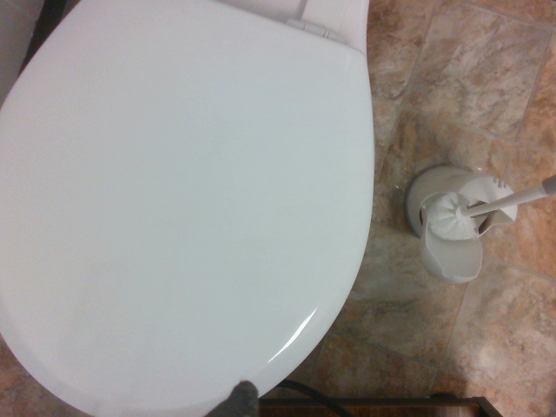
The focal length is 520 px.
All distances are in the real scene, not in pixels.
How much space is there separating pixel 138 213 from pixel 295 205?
0.471 feet

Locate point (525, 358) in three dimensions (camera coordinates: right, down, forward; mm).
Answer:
(475, 286, 1020)

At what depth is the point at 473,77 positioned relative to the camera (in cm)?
98.1

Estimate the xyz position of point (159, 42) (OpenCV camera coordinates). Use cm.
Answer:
(-10.7, -15.2, 48.1)

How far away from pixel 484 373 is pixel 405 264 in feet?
0.849

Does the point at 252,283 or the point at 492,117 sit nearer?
the point at 252,283

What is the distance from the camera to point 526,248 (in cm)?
101.5

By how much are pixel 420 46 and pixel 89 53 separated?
67.6 centimetres

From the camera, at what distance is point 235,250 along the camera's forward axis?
1.564 feet

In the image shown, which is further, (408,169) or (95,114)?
(408,169)

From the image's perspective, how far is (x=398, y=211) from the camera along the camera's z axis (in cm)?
100.9

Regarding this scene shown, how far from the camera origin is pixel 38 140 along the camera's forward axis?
482 mm

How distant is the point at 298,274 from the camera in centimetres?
47.8

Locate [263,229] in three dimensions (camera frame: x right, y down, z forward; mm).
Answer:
(-13, 18, 479)

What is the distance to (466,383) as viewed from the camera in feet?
3.362

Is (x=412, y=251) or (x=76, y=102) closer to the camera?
(x=76, y=102)

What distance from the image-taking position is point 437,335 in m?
1.023

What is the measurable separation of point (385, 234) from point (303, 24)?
590 millimetres

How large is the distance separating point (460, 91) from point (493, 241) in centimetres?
29.1

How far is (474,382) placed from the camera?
1024 mm

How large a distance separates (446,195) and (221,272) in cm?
57.0
